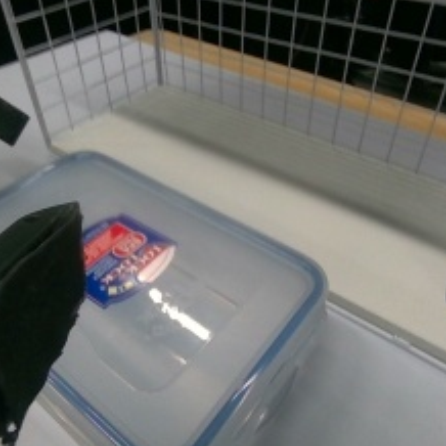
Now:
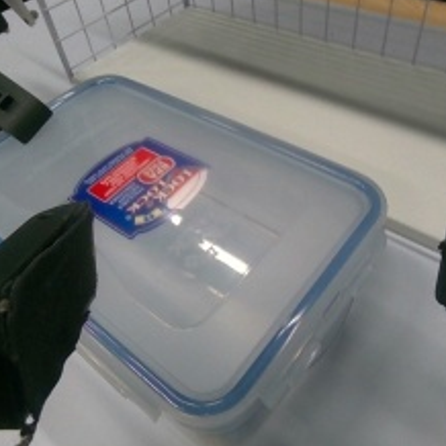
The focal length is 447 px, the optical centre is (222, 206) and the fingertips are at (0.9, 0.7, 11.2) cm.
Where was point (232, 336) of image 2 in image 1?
[192, 399]
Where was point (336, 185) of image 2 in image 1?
[285, 265]
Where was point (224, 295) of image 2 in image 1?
[186, 361]
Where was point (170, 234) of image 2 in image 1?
[140, 304]
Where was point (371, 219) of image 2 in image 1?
[315, 297]
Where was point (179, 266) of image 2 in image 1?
[146, 335]
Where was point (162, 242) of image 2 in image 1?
[133, 312]
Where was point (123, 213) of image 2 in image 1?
[98, 284]
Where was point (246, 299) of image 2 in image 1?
[206, 365]
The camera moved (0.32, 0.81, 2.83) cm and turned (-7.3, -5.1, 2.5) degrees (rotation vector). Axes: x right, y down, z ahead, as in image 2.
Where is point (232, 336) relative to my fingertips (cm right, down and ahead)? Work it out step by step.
In image 1: (192, 399)
Lens distortion: small
Corrected for the turn = (192, 399) rotated by (7.3, 5.1, -2.5) degrees = (239, 335)
Disparity in x = 239 - 232 = 7 px, too small to triangulate
Depth by eye ≈ 14.4 cm
Right of the camera = (x - centre x) · depth / focal length = (232 - 222) · 14.4 / 447 = 0.3 cm
Down from the camera = (y - centre y) · depth / focal length = (336 - 206) · 14.4 / 447 = 4.2 cm
From the fingertips = (right, down, depth) - fingertips = (0.3, 4.2, 14.4) - (0.9, 0.7, 11.2) = (-0.6, 3.5, 3.2) cm
If I closed now, would that point be between the fingertips? no
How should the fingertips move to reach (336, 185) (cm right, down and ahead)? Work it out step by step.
In image 1: (285, 265)
Lens distortion: small, but the shift is too small to rely on once the turn is undone
Depth by eye ≈ 18.8 cm
Right of the camera = (x - centre x) · depth / focal length = (336 - 222) · 18.8 / 447 = 4.8 cm
Down from the camera = (y - centre y) · depth / focal length = (185 - 206) · 18.8 / 447 = -0.9 cm
From the fingertips = (right, down, depth) - fingertips = (4.8, -0.9, 18.8) - (0.9, 0.7, 11.2) = (3.9, -1.6, 7.6) cm
If I closed now, would that point be between the fingertips? no
